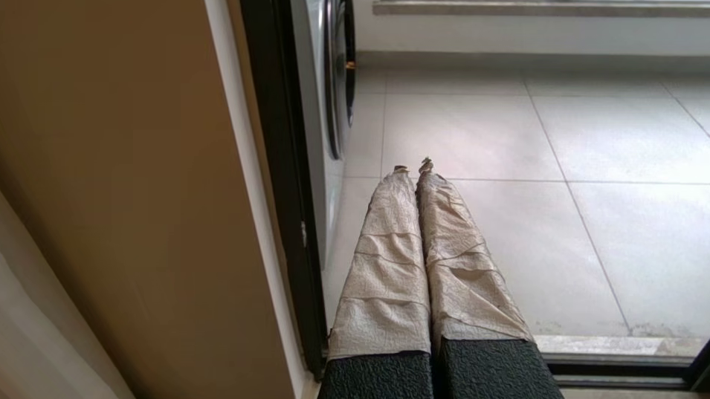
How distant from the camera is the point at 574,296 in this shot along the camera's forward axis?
4.213 ft

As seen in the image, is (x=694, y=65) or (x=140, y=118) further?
(x=694, y=65)

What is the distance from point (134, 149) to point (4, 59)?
0.325 ft

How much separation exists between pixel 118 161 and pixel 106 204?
47mm

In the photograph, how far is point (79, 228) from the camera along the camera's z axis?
0.422 metres

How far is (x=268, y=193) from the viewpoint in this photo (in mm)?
528

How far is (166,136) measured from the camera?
387 mm

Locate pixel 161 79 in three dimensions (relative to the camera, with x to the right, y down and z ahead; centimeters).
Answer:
(-14.1, -8.7, 35.8)

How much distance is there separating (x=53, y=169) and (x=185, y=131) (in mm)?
107

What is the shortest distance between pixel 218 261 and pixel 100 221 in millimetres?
111

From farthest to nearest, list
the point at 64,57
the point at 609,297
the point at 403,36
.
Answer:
the point at 403,36 > the point at 609,297 > the point at 64,57

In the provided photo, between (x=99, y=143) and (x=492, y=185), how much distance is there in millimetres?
1508

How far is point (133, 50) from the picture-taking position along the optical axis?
34.1 cm

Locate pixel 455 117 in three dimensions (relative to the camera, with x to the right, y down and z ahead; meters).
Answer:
(0.439, -0.358, 2.109)

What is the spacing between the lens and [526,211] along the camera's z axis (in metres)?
1.588

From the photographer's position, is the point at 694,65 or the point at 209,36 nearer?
the point at 209,36

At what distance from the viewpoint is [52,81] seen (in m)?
0.344

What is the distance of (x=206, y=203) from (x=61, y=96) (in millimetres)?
137

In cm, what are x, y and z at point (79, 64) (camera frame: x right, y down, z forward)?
(-19.0, -9.3, 34.0)

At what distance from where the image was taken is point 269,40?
1.398 ft

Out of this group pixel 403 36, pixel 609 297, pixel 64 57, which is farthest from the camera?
pixel 403 36

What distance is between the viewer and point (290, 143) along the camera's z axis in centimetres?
49.9

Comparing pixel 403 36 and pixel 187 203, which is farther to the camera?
pixel 403 36
